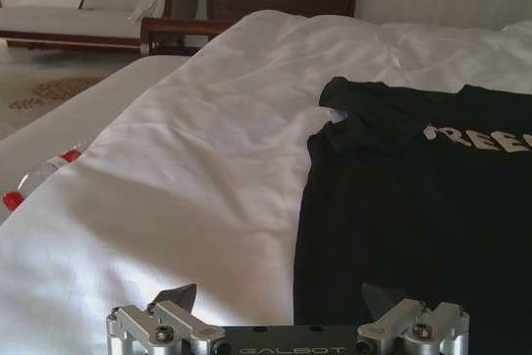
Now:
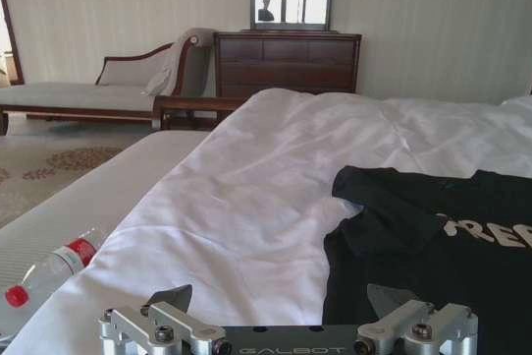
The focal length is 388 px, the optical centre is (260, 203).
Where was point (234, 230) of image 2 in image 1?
[221, 130]
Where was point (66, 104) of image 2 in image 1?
[49, 30]
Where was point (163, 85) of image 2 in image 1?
[151, 9]
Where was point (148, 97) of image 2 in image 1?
[136, 23]
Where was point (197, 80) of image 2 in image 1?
[187, 4]
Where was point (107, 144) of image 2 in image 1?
[95, 74]
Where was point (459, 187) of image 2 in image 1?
[445, 100]
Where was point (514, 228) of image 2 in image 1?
[492, 134]
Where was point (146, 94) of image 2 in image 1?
[133, 20]
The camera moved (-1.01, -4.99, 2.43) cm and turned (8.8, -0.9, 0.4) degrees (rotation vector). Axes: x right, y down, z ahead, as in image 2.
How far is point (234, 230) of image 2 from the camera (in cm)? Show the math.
In image 1: (221, 130)
Lens distortion: small
Corrected for the turn = (221, 130) rotated by (-8.8, 0.9, -0.4) degrees = (227, 191)
Parallax in y = 191 - 230 = -39 px
Pixels from centre = 191 - 203 = -12 px
Depth = (focal length * move down - pixels from centre * move ahead) / parallax = (388 * (-4.99) - (-12) * 2.43) / (-39) = (-1936.12 - (-29.16)) / (-39) = -1906.96 / (-39) = 48.9 cm
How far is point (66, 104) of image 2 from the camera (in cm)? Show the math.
In image 1: (49, 30)
Lens distortion: small
Corrected for the turn = (49, 30) rotated by (-8.8, 0.9, -0.4) degrees = (67, 100)
Parallax in y = 100 - 104 = -4 px, too small to triangulate
Depth ~ 316.2 cm
